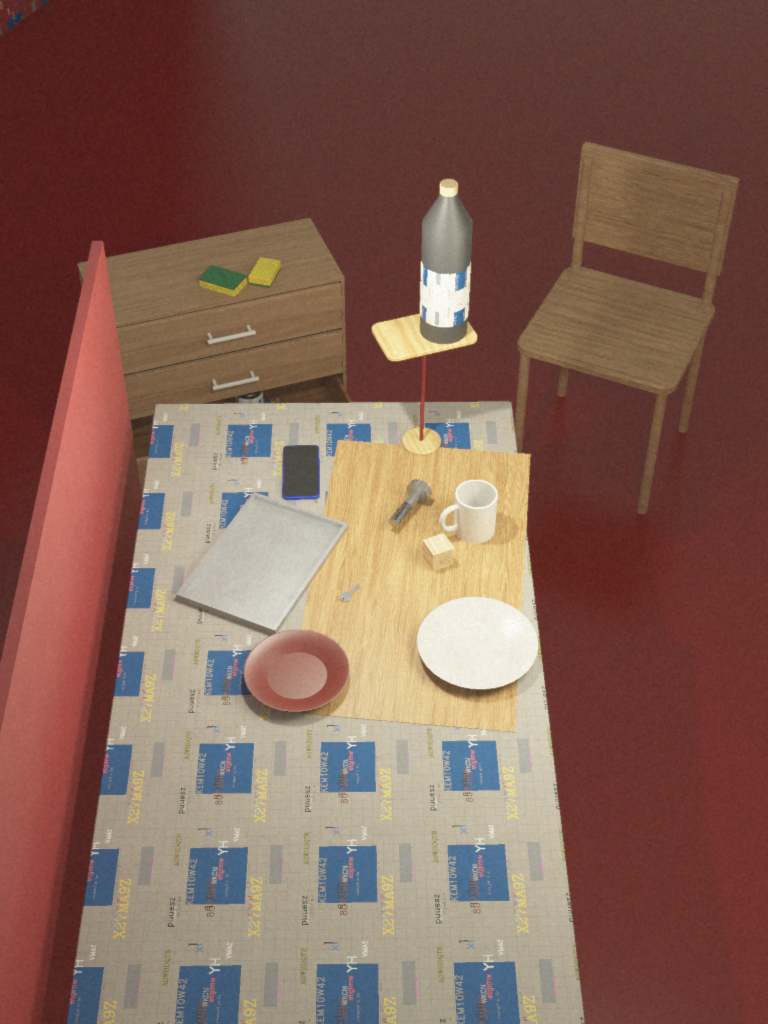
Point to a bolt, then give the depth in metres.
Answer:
(415, 495), 2.785 metres

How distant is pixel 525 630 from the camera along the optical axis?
2.570m

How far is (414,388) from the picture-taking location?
4.535 meters

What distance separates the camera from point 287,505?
2.793 metres

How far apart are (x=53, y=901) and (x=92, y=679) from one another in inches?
17.90

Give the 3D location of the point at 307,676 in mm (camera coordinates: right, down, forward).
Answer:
(-129, 277, 2512)

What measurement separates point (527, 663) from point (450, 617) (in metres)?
0.167

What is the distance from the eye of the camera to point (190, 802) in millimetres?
2337

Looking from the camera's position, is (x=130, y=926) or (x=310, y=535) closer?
(x=130, y=926)

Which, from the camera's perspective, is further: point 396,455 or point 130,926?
point 396,455

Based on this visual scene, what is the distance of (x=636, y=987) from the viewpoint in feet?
10.285

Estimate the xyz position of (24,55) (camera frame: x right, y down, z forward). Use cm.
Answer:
(-145.5, -184.8, 602.6)

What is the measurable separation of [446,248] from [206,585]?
0.730 m

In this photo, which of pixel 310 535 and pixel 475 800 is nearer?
pixel 475 800

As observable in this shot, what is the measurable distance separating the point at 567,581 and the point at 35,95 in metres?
3.166

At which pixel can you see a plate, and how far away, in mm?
(296, 670), 2521 mm

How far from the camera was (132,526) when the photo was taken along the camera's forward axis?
3.081m

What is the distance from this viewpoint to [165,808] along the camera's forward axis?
7.639ft

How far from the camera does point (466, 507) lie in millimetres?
2685
